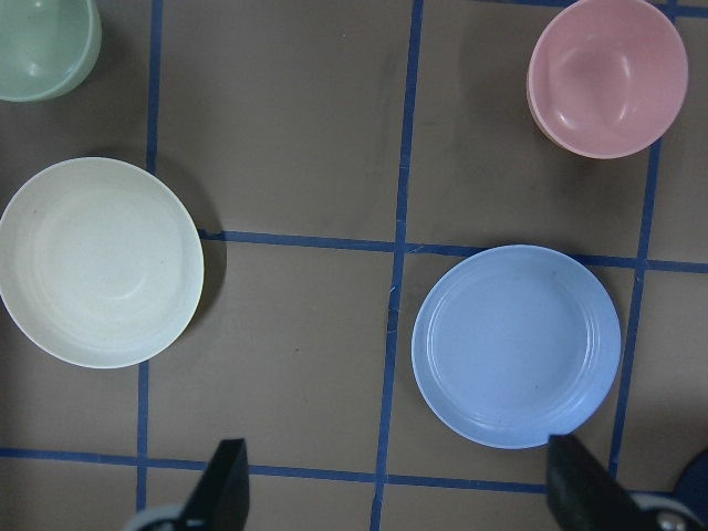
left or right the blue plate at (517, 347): Right.
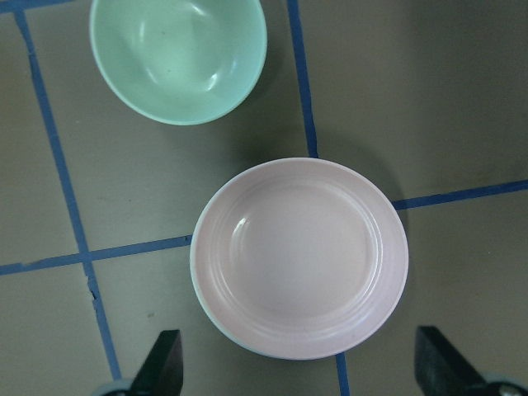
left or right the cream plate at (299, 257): Right.
